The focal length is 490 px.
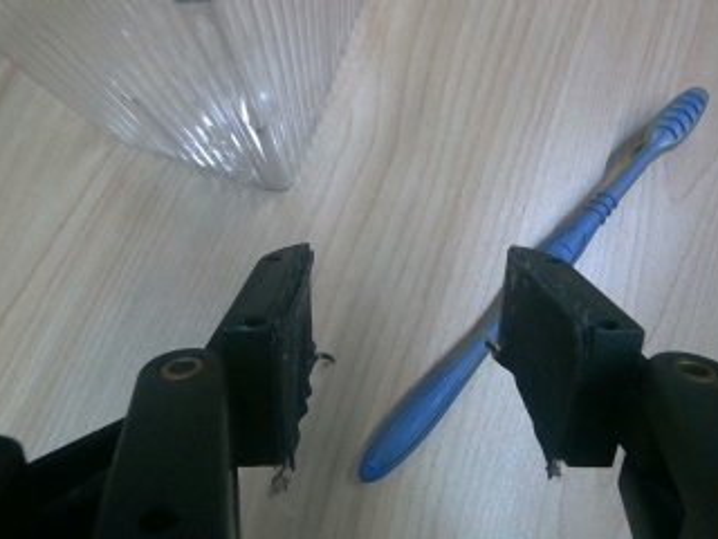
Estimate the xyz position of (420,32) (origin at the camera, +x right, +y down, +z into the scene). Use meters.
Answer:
(0.025, -0.097, 0.199)

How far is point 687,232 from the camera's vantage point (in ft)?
0.59

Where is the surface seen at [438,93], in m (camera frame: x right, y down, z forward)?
(0.032, -0.070, 0.193)

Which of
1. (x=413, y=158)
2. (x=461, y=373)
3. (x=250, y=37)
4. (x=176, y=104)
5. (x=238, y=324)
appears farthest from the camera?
(x=413, y=158)

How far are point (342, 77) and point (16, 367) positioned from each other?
0.16 meters

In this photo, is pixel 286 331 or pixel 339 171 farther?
pixel 339 171

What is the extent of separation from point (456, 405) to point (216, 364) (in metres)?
0.12

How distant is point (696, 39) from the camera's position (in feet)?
0.65

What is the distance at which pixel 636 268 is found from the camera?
178mm

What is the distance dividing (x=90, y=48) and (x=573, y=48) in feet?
0.58

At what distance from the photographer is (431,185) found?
18.5cm

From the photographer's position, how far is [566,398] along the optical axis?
77 millimetres

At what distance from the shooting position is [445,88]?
194mm

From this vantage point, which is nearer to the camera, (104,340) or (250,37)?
(250,37)

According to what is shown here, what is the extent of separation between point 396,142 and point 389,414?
10.1cm

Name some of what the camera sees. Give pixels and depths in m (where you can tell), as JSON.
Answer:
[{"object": "blue toothbrush", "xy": [575, 236], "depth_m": 0.168}, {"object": "clear container", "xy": [180, 77]}]

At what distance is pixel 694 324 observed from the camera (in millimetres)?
174

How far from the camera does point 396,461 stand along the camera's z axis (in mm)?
159
